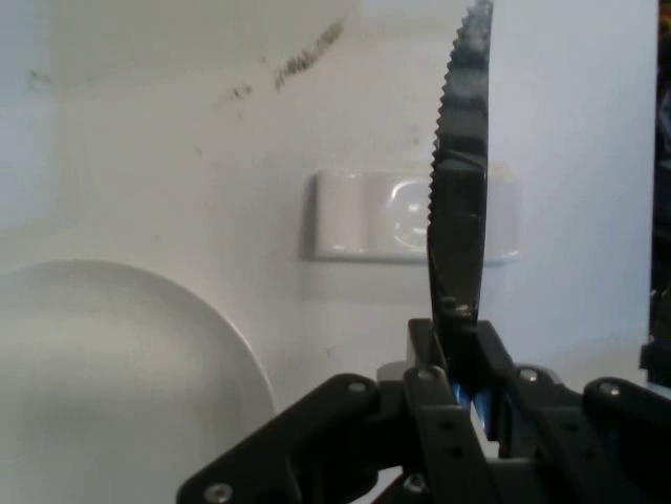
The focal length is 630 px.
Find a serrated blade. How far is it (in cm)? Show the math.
Position in the image: (461, 201)
Opposite edges: (432, 163), (488, 166)
Size in pixels = sqrt((488 - 432)^2 + (166 - 163)^2) = 56 px
Physical size: about 1.5 cm
Distance = focal length * physical size / size in pixels = 630 * 1.5 / 56 = 16.9 cm
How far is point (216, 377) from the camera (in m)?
0.316
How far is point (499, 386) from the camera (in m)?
0.144
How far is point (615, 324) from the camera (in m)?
0.348
